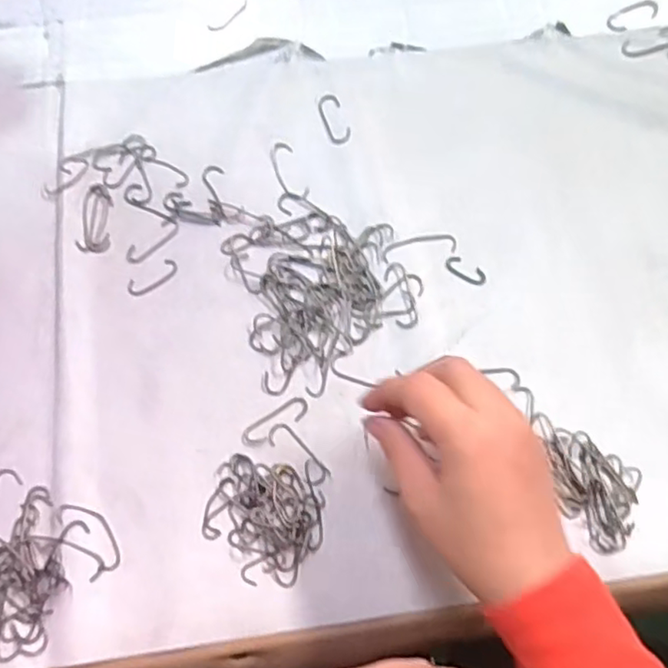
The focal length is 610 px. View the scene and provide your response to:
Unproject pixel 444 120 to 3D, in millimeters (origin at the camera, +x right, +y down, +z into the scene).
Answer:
(80, -154, 439)

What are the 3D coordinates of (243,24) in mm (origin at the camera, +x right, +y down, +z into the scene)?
(-69, -238, 466)

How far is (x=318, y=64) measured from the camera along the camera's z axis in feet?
1.486

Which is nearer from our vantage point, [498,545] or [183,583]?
[498,545]

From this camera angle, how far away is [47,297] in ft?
1.308

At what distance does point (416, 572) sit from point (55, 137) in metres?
0.383

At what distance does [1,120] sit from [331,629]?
0.415 metres

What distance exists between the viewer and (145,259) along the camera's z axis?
0.409m

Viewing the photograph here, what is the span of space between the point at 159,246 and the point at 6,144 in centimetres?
14.2

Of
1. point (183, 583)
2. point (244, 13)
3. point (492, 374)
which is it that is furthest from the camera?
point (244, 13)

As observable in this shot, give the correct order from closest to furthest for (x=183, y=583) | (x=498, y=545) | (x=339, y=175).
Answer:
(x=498, y=545), (x=183, y=583), (x=339, y=175)

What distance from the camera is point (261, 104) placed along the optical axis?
443mm

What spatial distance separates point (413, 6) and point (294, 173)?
0.175m

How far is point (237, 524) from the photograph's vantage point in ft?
1.161

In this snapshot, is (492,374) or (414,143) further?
(414,143)

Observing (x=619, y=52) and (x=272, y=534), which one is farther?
(x=619, y=52)

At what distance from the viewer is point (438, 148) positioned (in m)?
0.432

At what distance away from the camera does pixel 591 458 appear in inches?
14.22

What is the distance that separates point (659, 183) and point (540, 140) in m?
0.086

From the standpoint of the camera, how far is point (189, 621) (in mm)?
336

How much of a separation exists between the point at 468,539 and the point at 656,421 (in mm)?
178

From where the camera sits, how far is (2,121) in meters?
0.441

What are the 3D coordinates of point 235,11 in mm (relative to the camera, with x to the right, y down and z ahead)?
(-77, -250, 470)
